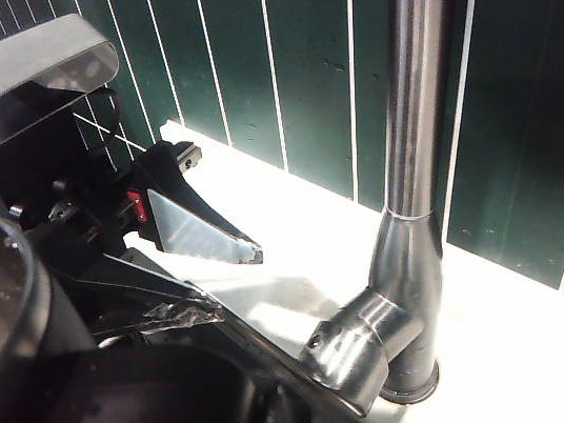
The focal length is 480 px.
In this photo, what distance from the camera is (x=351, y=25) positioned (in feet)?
0.975

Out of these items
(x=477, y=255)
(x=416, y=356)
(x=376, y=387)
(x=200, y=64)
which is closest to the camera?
(x=376, y=387)

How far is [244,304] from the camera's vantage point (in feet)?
1.272

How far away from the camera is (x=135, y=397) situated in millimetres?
83

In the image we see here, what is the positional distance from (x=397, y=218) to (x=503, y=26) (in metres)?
0.109

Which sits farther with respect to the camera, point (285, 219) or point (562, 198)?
point (285, 219)

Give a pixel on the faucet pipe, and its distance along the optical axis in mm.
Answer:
(417, 121), 198 mm

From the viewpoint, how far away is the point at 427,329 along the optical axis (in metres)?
0.271

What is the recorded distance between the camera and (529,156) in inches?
10.14

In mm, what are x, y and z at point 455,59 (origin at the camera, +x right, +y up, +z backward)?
(95, 84, -261)

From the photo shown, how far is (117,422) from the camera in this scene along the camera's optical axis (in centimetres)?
7.9

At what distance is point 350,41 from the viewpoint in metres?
0.303

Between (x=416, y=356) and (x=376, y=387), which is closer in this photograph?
(x=376, y=387)

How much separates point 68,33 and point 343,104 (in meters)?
0.186

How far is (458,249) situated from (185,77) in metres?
0.296

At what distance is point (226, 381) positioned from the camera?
0.090 meters

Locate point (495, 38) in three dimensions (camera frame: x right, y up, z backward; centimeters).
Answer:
(10.8, 8.8, -24.0)

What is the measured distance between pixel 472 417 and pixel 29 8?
0.688 meters
